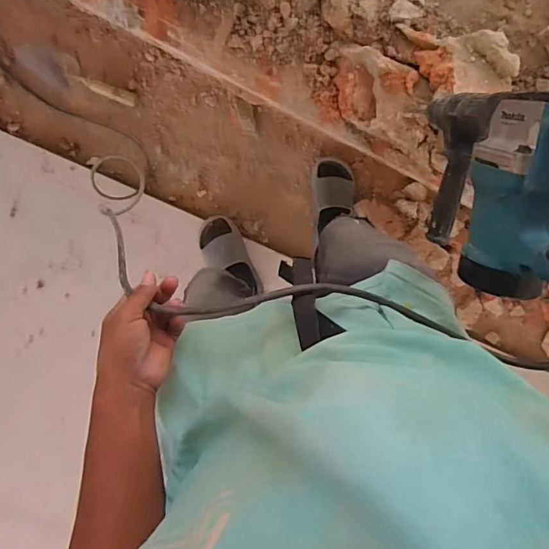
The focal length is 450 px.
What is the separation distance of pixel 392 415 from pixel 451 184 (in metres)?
0.43

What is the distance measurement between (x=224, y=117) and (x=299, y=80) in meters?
0.34

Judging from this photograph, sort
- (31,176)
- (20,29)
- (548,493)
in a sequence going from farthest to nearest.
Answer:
(31,176) > (20,29) > (548,493)

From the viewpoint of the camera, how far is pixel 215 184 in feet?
4.01

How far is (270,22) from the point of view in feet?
2.69

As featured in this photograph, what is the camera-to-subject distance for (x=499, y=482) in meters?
0.23

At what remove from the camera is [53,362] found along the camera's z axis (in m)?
1.54

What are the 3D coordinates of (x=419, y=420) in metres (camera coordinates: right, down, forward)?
(0.083, 0.079, 0.271)

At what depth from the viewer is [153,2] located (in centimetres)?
81.5

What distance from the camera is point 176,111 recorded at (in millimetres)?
1145

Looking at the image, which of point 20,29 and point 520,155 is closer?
point 520,155

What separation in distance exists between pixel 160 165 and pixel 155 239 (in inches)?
7.84

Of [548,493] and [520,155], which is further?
[520,155]

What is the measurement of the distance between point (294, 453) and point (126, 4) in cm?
86.7

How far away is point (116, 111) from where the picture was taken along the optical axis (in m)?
1.14

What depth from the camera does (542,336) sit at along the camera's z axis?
135.6 cm

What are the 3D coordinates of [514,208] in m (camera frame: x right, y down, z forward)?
(0.247, -0.071, 0.445)

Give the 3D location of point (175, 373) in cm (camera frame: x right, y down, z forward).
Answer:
(-10.7, 10.0, 52.6)

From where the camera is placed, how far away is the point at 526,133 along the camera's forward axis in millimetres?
421

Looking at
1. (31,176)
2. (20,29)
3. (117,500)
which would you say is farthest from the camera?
(31,176)

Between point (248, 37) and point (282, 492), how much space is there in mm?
814

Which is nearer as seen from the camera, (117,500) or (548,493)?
(548,493)

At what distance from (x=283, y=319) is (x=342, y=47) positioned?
58.4 cm
